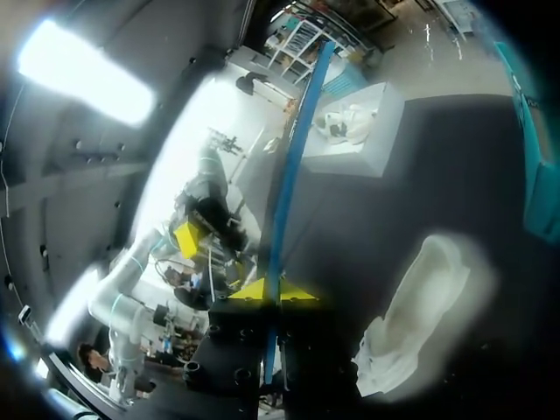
(1) Tell me the distance from the viewpoint to the point at (141, 160). I need it in m.
Solution: 3.36 m
(2) How far away does the point at (353, 178) sit from the point where this was shot (m)?
Solution: 0.50 m
(3) How far is the point at (183, 283) located from the point at (208, 143) (m)?
Solution: 1.79 m
(4) The point at (183, 283) — depth (m)?
Solution: 2.12 m
(5) the depth at the point at (333, 90) (m)?
Solution: 2.08 m
